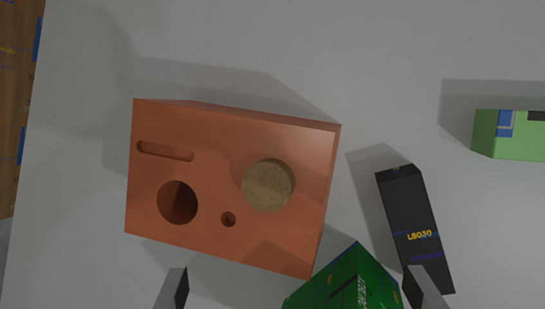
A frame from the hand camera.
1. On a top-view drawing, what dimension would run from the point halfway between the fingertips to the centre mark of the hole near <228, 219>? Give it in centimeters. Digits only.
5.5
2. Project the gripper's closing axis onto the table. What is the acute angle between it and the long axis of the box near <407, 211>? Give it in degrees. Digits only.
73
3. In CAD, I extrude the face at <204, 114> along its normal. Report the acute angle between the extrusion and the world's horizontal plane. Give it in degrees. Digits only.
90
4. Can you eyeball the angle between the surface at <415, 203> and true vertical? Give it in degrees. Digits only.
90
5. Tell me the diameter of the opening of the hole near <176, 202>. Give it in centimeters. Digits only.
3.1
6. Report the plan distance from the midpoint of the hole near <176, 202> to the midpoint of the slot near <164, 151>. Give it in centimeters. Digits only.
3.6
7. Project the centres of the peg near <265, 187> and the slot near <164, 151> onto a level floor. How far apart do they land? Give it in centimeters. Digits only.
7.6
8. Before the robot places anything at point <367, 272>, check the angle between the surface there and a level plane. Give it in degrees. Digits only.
90
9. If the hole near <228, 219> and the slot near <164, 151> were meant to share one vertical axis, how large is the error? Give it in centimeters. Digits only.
6.2
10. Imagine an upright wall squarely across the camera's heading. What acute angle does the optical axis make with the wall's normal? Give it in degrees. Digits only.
74
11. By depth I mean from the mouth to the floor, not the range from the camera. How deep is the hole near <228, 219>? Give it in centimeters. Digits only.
1.1
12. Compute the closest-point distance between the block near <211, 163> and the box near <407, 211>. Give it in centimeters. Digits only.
3.2
